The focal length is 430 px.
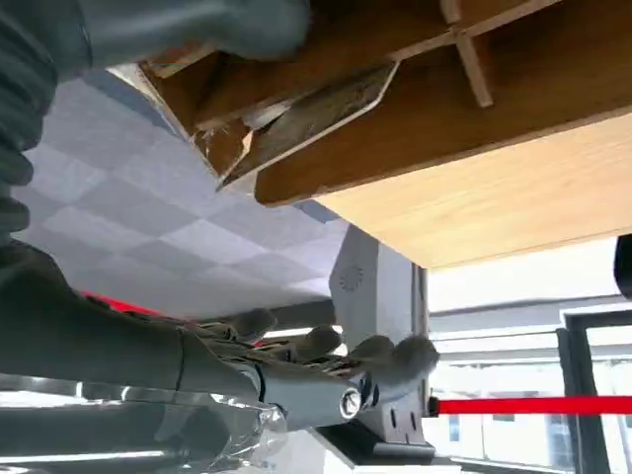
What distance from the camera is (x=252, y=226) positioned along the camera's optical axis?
2.37m

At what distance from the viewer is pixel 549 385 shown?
3.33m

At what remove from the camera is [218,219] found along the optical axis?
2.33 meters

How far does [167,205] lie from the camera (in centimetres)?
223.6

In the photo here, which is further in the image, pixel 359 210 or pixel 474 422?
pixel 474 422

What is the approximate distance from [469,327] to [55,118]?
10.175 feet

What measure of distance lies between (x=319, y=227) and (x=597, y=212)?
6.182 ft

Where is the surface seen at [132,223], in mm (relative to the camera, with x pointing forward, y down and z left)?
(2497, -78, 1071)

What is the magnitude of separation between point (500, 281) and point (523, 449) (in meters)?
1.45

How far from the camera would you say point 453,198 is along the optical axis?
0.43 meters

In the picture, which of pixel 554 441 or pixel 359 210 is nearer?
pixel 359 210

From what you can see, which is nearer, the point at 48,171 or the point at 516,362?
the point at 48,171

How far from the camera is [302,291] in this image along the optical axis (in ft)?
11.16

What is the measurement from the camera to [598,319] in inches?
119.69

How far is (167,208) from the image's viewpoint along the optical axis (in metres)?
2.27

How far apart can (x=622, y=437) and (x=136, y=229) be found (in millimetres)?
3517

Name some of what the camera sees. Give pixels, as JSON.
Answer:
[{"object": "card", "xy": [314, 118]}]

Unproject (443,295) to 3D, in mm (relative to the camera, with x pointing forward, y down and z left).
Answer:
(3168, 438, -950)
